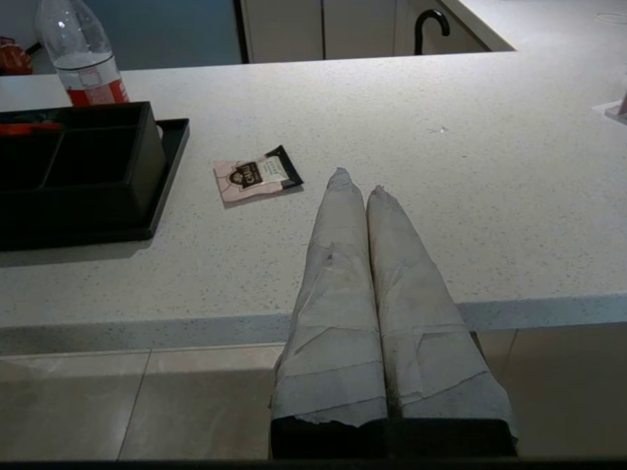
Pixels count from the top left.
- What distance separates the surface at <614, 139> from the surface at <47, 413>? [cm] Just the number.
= 152.7
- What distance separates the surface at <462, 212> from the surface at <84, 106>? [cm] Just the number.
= 44.1
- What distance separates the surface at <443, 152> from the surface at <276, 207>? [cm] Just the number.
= 22.7
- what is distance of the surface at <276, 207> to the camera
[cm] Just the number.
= 47.5
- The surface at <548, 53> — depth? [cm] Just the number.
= 80.6
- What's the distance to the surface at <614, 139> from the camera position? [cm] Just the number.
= 55.7
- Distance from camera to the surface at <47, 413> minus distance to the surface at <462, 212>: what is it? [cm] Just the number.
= 85.0
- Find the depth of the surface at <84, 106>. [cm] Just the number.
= 51.6
